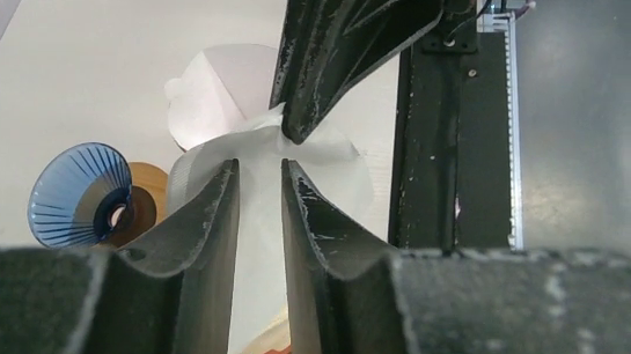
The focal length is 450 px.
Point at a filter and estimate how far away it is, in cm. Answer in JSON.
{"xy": [81, 194], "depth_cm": 41.8}
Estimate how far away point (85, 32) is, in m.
0.78
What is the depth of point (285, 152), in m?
0.16
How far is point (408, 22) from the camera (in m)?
0.17
